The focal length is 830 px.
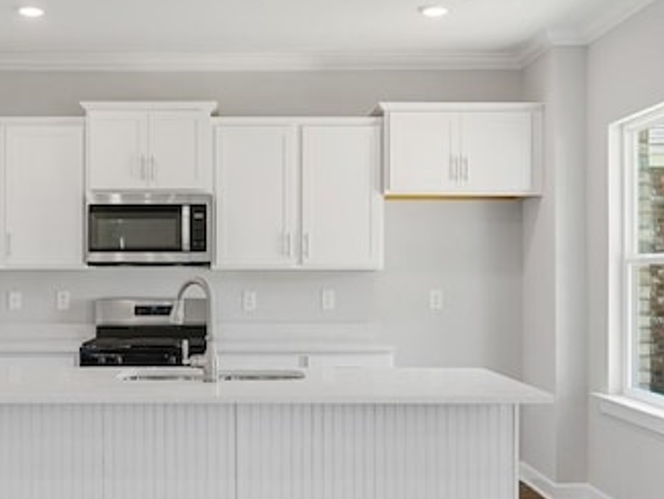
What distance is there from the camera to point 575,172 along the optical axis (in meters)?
4.75

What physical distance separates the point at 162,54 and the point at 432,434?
10.3 ft

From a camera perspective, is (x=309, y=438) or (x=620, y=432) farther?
(x=620, y=432)

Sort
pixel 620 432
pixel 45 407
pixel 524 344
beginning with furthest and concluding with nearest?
pixel 524 344
pixel 620 432
pixel 45 407

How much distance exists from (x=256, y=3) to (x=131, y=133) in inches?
43.6

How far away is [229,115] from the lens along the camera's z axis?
202 inches

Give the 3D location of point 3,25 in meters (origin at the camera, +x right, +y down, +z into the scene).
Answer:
(-1.78, -1.22, 4.36)

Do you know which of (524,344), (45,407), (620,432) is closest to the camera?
(45,407)

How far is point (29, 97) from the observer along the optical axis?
5.03 m

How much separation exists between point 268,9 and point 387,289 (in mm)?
1930

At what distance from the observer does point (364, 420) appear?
9.24 feet

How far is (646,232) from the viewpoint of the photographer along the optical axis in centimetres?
430

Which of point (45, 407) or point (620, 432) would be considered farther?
point (620, 432)

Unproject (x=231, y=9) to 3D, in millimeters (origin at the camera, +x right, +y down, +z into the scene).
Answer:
(-515, -1221, 4223)

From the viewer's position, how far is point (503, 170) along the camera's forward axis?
494 cm

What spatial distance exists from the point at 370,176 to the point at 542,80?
44.5 inches

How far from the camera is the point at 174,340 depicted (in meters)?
4.86

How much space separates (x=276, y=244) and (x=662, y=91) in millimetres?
2142

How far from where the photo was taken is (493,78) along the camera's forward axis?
5354mm

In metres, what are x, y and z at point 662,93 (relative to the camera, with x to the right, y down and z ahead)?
(1.47, -0.70, 3.93)

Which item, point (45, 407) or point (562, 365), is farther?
point (562, 365)

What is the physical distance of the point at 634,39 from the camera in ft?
13.9

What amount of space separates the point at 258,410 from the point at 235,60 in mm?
2916
